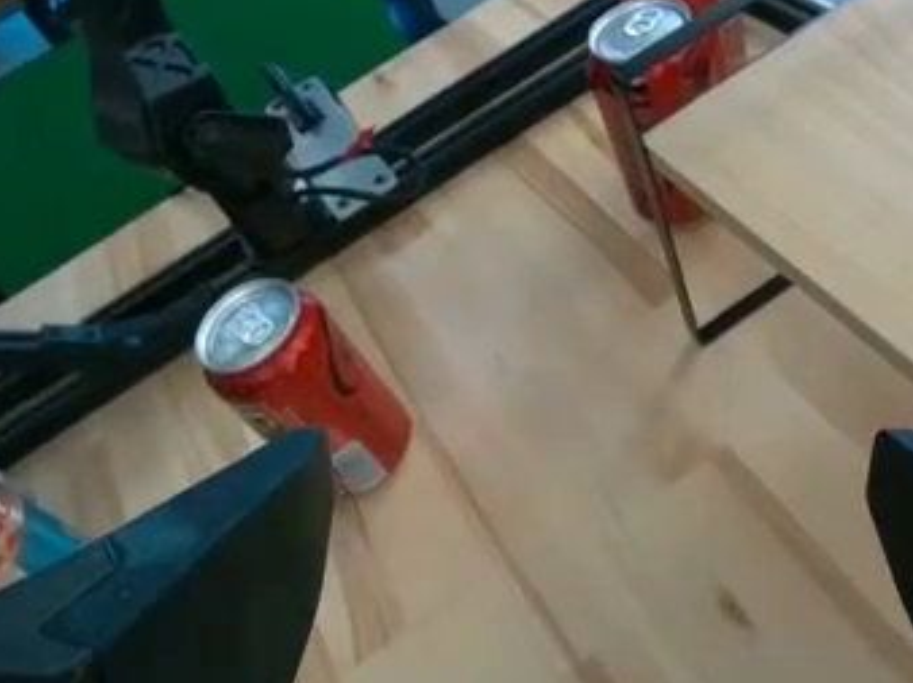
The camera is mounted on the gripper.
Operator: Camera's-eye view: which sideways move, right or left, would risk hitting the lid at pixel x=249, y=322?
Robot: Left
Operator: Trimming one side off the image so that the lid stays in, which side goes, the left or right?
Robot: Right
